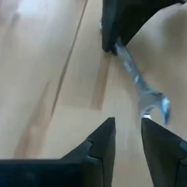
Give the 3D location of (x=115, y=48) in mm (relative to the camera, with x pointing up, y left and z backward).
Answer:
(44, -22, -166)

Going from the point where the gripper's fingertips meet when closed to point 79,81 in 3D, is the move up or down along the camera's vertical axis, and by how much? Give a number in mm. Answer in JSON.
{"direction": "up", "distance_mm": 32}

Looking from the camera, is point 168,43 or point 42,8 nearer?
point 168,43

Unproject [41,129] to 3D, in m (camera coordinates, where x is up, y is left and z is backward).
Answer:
(-0.032, 0.045, -0.153)

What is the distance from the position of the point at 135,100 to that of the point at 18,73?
0.123 m

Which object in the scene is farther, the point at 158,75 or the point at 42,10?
the point at 42,10

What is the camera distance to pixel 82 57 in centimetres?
18.1

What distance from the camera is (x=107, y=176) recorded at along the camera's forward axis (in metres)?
0.070

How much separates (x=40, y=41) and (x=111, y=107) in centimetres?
11.4

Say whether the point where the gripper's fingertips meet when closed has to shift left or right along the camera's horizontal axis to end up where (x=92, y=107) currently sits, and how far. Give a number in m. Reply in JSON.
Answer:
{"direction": "left", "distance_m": 0.024}

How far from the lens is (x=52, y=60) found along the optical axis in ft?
0.603

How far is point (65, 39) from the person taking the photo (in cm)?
19.4

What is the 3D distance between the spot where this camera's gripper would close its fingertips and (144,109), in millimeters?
43

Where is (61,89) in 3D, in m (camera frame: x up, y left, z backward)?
(0.004, 0.030, -0.168)

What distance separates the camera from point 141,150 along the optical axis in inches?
5.24

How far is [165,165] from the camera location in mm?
65

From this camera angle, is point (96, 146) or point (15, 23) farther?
point (15, 23)

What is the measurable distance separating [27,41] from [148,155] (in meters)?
0.179

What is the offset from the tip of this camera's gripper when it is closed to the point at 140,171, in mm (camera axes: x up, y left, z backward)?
(-41, -13, -19)

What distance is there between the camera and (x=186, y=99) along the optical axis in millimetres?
145

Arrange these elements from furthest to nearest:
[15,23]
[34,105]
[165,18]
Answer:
[15,23] > [165,18] > [34,105]

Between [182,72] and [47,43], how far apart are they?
14.8 cm

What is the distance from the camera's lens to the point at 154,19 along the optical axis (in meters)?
0.189

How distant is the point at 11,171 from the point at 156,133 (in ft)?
0.203

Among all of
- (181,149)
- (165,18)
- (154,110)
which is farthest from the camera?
(165,18)

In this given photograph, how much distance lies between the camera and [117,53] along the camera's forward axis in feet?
0.555

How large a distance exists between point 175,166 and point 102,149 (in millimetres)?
28
